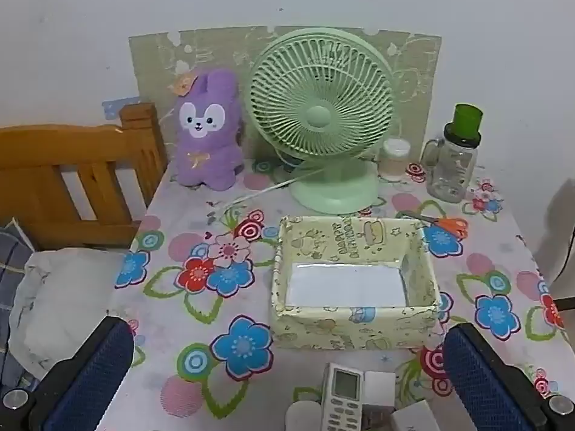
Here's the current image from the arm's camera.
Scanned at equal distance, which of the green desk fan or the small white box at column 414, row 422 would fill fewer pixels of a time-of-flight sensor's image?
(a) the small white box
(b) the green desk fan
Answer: (a) the small white box
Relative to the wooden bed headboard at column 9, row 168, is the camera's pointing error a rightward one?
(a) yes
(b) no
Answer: (a) yes
